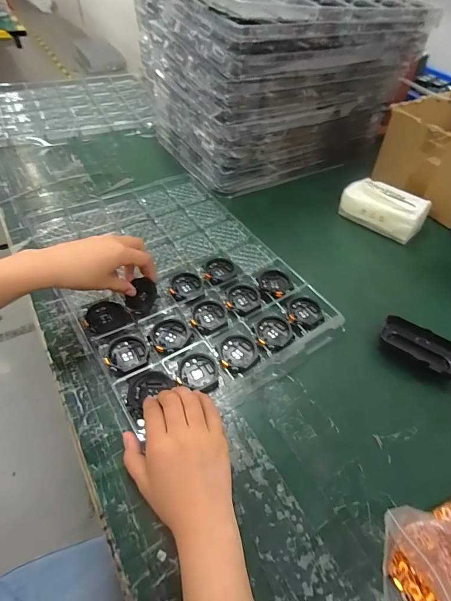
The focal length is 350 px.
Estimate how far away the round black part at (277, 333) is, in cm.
47.4
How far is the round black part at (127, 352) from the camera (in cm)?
43.1
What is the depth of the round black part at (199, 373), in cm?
42.4
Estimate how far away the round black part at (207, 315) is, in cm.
48.5
